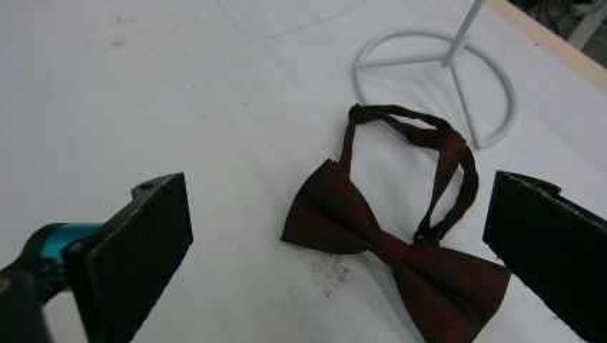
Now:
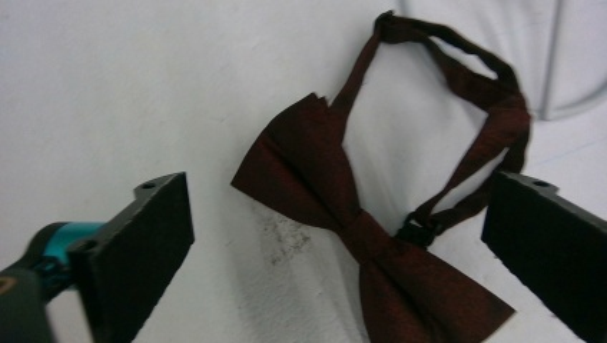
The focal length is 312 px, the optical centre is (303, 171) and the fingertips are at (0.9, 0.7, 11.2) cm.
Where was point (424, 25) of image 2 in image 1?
[380, 107]
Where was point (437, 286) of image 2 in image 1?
[453, 267]
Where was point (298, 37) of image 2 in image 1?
[299, 132]
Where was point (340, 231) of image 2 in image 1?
[372, 246]
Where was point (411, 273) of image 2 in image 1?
[432, 262]
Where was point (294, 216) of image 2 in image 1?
[334, 250]
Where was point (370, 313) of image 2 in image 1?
[413, 307]
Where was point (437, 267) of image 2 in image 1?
[448, 254]
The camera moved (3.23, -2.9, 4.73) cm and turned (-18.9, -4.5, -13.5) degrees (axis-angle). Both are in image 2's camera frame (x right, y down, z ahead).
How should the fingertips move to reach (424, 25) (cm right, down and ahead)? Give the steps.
Match in image 1: (380, 107)
Lens distortion: small
Without the rotation = (380, 107) rotated by (18.9, 4.5, 13.5) degrees = (446, 12)
Shift in x = 446 - 424 = 22 px
Pixels from centre = 446 - 303 = 143 px
Depth = (focal length * move right - pixels from centre * move ahead) / shift = (312 * 3.23 - 143 * 4.73) / 22 = (1007.76 - 676.39) / 22 = 331.37 / 22 = 15.1 cm
Right of the camera = (x - centre x) * depth / focal length = (424 - 303) * 15.1 / 312 = 5.9 cm
Down from the camera = (y - centre y) * depth / focal length = (25 - 171) * 15.1 / 312 = -7.1 cm
From the fingertips = (right, down, depth) - fingertips = (5.9, -7.1, 15.1) - (0.9, 0.7, 11.2) = (5.0, -7.8, 3.9) cm
Would closing now pinch that exact spot? no
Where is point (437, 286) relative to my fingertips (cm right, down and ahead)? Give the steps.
Match in image 1: (453, 267)
Lens distortion: small
Without the rotation = (453, 267) rotated by (18.9, 4.5, 13.5) degrees = (459, 198)
Shift in y = 198 - 286 = -88 px
Pixels from centre = 198 - 171 = 27 px
Depth = (focal length * move down - pixels from centre * move ahead) / shift = (312 * (-2.9) - 27 * 4.73) / (-88) = (-904.8 - 127.71) / (-88) = -1032.51 / (-88) = 11.7 cm
Right of the camera = (x - centre x) * depth / focal length = (437 - 303) * 11.7 / 312 = 5.0 cm
Down from the camera = (y - centre y) * depth / focal length = (286 - 171) * 11.7 / 312 = 4.3 cm
From the fingertips = (right, down, depth) - fingertips = (5.0, 4.3, 11.7) - (0.9, 0.7, 11.2) = (4.1, 3.6, 0.5) cm
Would closing now pinch that exact spot? no
